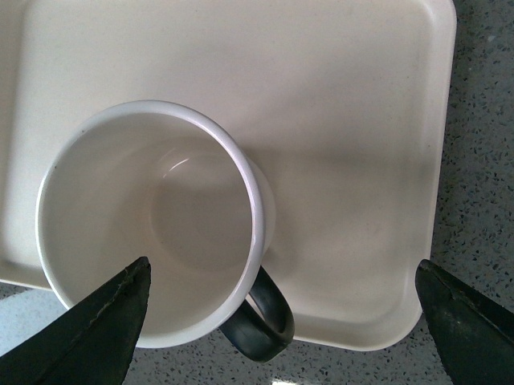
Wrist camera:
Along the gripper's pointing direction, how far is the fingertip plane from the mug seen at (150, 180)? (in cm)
10.5
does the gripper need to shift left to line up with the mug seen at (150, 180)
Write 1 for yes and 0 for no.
1
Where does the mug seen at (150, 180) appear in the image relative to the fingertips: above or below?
above
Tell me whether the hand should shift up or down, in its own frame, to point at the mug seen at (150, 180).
down
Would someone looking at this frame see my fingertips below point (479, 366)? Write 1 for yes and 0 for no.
0
